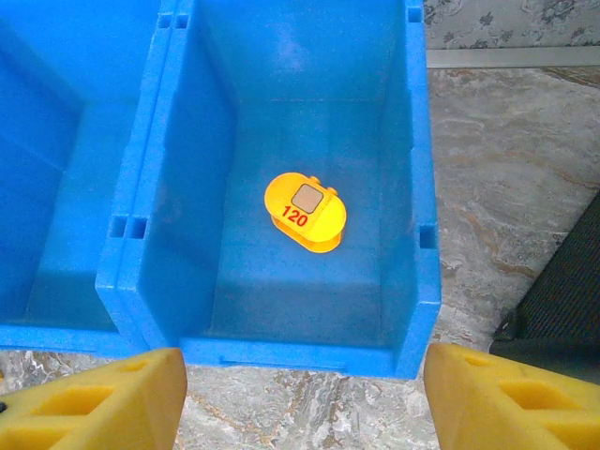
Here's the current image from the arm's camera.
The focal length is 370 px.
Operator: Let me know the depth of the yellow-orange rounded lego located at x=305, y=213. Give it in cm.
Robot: Roughly 25.9 cm.
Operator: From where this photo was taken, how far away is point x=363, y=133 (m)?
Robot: Roughly 0.312 m.
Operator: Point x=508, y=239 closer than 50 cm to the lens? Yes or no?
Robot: Yes.
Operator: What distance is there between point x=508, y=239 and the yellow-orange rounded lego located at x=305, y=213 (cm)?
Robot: Roughly 15.8 cm.
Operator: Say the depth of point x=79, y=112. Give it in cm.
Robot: Roughly 34.0 cm.
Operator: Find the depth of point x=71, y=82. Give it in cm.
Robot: Roughly 32.1 cm.
